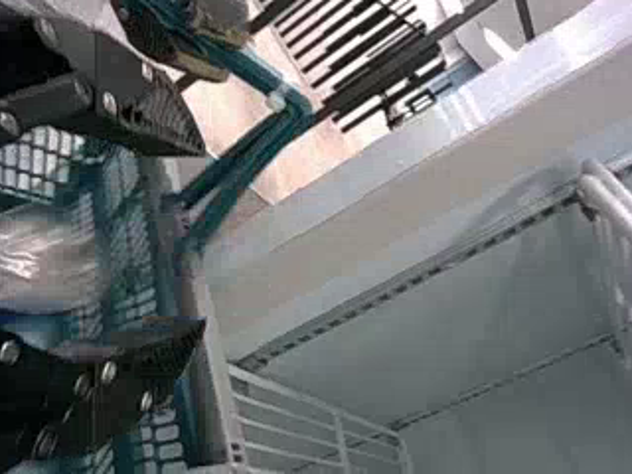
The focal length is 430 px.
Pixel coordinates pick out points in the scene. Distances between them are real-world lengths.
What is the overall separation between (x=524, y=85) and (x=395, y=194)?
9.0 centimetres

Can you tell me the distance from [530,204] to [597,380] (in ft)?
1.040

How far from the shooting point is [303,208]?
27.9cm

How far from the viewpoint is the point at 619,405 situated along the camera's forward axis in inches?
17.18

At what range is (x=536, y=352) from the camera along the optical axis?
447 mm

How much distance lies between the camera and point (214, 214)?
255 mm

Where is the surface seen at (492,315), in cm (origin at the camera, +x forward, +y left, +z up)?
(36.4, -15.5, -6.8)

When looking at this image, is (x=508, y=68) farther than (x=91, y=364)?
Yes

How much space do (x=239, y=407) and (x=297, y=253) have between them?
0.147 metres

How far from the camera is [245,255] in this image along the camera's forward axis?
10.93 inches

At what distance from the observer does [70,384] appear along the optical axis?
118mm

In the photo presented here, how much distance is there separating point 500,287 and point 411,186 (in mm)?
145

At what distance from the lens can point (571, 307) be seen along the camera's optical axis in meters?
0.380

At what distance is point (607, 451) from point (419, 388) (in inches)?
8.09

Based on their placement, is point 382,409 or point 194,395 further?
point 382,409

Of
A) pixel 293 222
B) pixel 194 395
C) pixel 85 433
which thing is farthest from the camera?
pixel 293 222

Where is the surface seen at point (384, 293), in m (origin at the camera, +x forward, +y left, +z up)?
(0.307, -0.050, -0.041)

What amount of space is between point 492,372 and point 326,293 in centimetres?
27.6

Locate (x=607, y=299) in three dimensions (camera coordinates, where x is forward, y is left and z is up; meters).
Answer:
(0.373, -0.267, -0.057)

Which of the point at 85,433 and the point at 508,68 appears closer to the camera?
the point at 85,433

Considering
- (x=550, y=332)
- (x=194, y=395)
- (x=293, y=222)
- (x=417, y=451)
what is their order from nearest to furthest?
(x=194, y=395) → (x=293, y=222) → (x=550, y=332) → (x=417, y=451)

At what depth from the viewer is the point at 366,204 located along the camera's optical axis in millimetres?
250

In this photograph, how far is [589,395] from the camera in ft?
1.491
